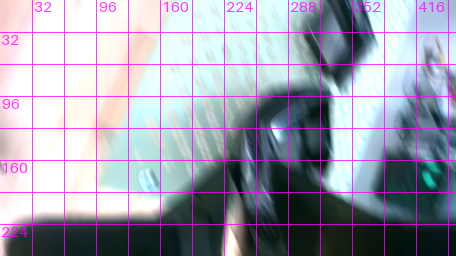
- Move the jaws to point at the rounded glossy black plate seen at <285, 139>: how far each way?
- The move is 0.018 m to the right and 0.011 m up.
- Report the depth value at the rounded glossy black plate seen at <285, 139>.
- Its depth is about 0.117 m.
